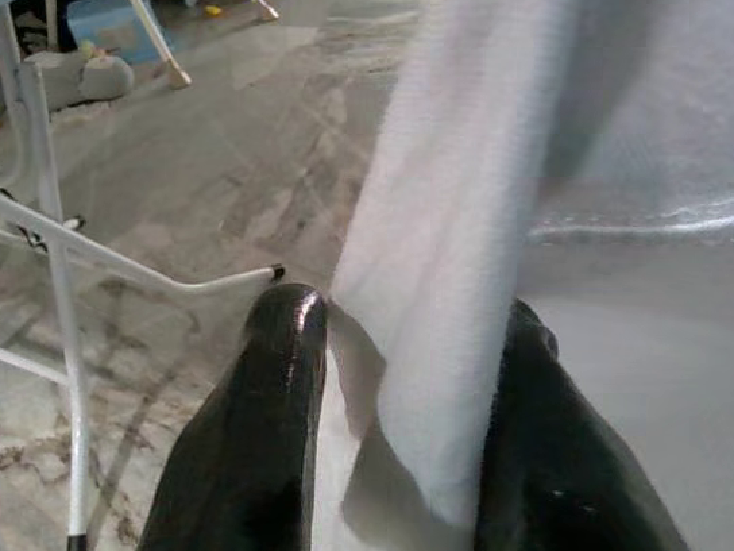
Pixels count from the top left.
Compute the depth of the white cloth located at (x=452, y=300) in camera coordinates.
Its depth is about 0.065 meters.
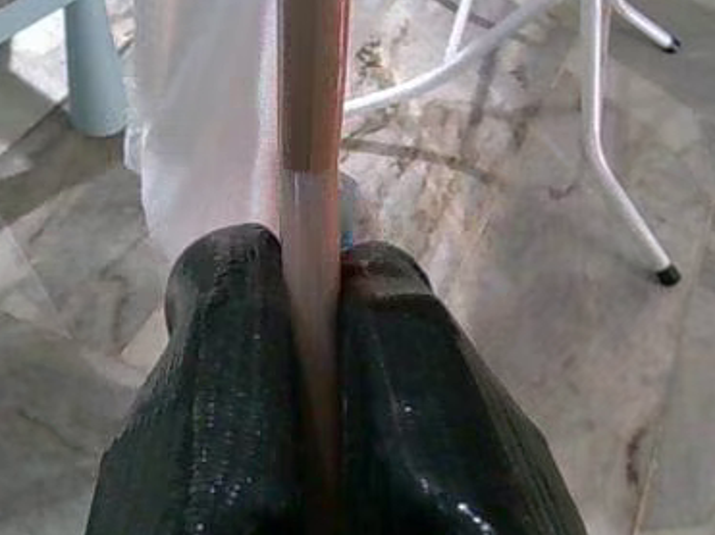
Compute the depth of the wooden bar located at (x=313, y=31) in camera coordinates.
Its depth is about 0.073 meters.
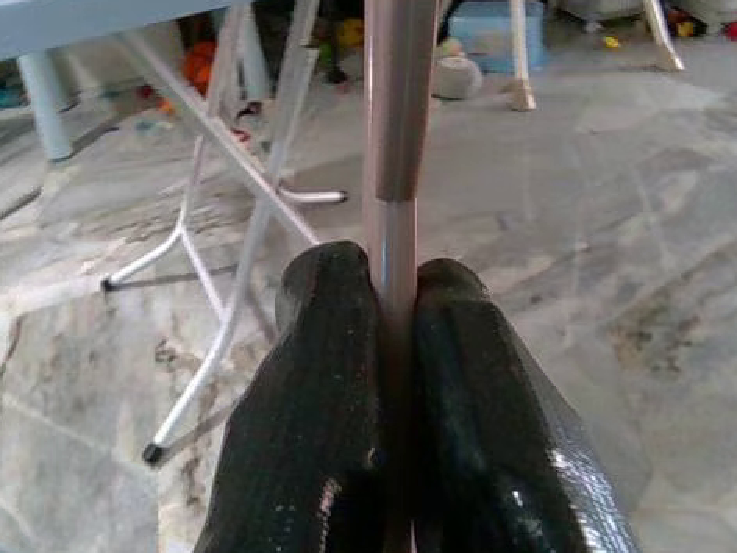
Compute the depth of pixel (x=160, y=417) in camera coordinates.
Its depth is about 1.071 meters.
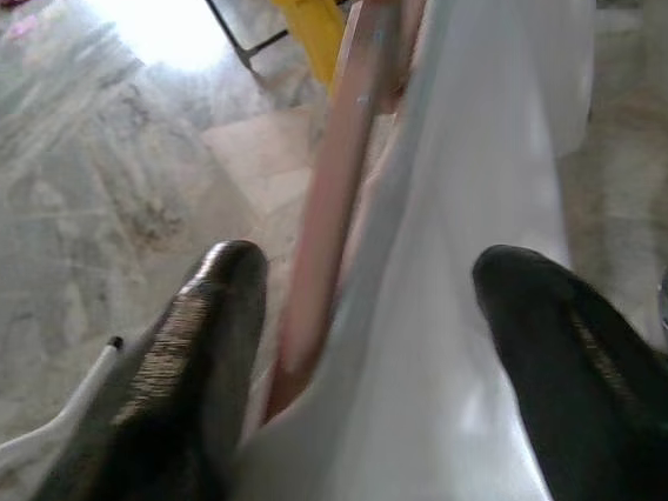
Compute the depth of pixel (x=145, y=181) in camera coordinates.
Its depth is about 1.312 meters.
